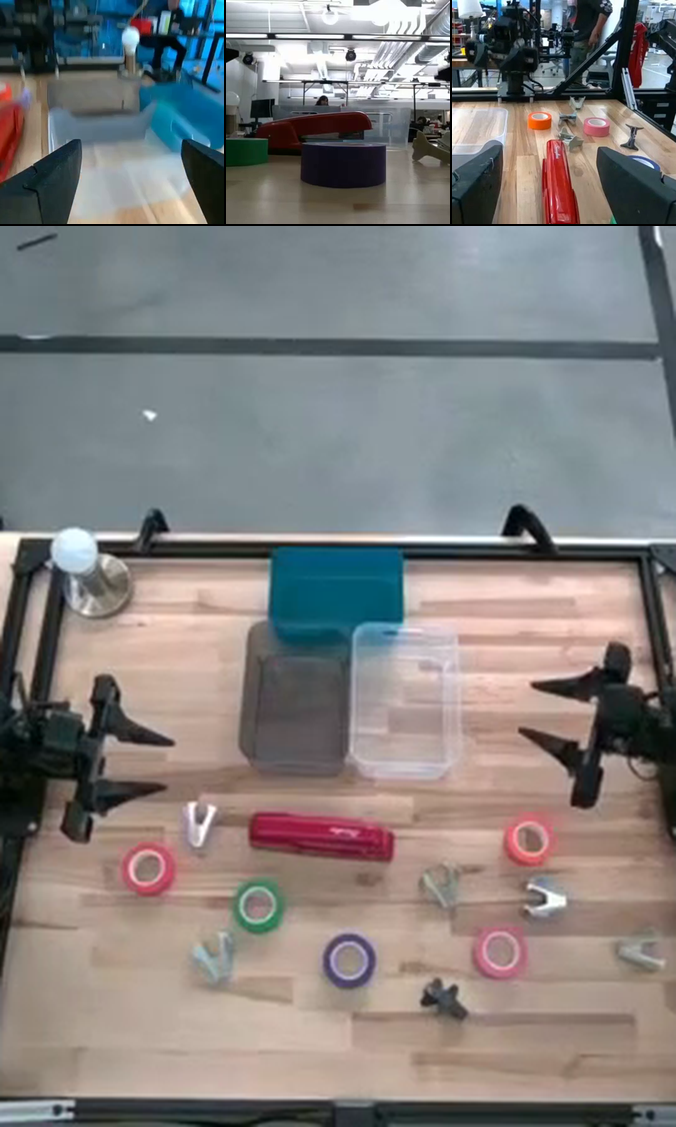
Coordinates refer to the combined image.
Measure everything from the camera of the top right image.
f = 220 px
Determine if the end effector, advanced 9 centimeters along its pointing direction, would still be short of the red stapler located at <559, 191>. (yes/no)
Yes

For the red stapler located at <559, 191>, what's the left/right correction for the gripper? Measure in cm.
Right by 2 centimeters

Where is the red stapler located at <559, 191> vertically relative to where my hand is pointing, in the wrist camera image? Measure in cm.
Down by 11 centimeters

